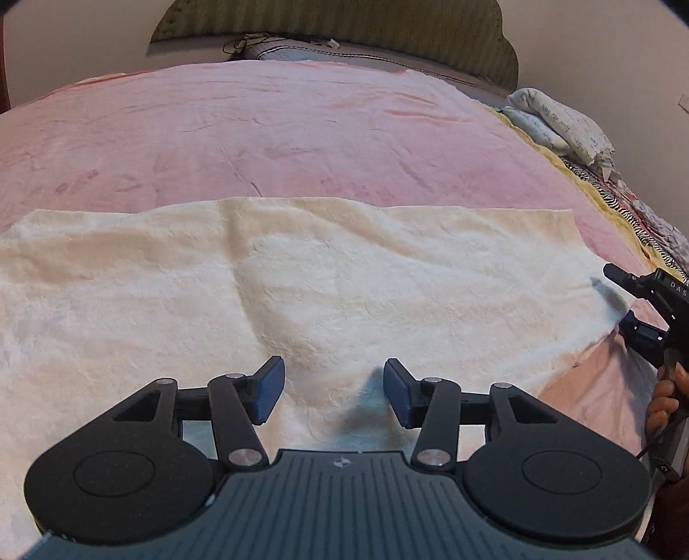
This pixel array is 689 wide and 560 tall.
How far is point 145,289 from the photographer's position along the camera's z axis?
0.156 meters

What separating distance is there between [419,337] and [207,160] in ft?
0.798

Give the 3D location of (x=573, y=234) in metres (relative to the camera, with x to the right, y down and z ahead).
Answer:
(0.290, -0.067, 0.325)

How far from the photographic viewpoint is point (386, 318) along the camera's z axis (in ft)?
0.585

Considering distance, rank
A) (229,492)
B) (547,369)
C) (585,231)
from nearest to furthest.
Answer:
1. (229,492)
2. (547,369)
3. (585,231)

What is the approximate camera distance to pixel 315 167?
0.954ft

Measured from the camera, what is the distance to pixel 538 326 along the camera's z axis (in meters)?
0.209

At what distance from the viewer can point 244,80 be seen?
432 mm

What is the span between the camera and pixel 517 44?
4.468 ft

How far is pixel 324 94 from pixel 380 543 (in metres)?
0.527

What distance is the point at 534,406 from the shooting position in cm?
7.5

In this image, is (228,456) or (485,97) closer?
(228,456)

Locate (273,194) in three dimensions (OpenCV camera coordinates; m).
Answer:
(-0.057, -0.077, 0.254)

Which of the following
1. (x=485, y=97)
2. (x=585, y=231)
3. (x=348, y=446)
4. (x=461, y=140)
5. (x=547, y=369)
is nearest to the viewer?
(x=348, y=446)

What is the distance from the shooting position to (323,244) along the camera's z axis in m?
0.204

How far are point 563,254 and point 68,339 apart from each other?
0.433 m

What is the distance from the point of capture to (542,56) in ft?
4.523

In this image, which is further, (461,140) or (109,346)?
(461,140)

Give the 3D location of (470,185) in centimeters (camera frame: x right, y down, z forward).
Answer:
(15.1, -12.0, 34.5)

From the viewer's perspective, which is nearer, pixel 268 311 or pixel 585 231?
pixel 268 311

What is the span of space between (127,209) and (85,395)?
6.22 inches

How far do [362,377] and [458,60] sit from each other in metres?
1.935

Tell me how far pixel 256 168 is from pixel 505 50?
2.068 meters
